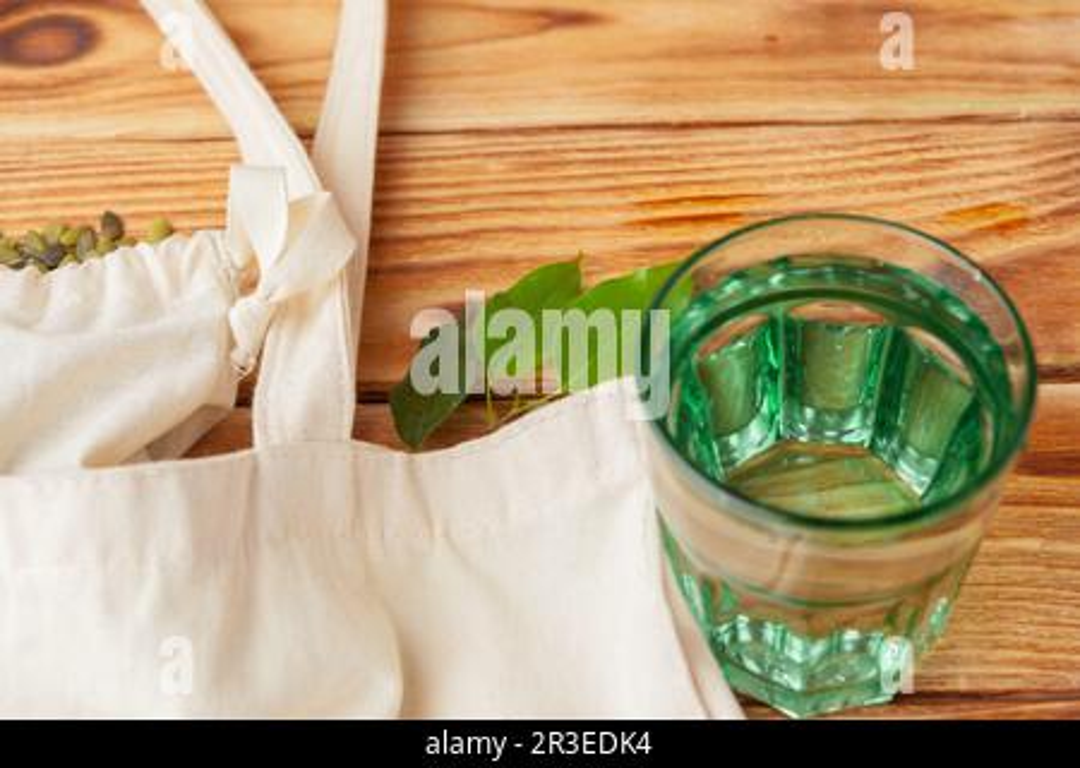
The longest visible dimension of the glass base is 5.3 centimeters.
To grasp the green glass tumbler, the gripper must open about 8.4 centimeters.
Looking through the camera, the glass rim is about 55.6 centimeters away.
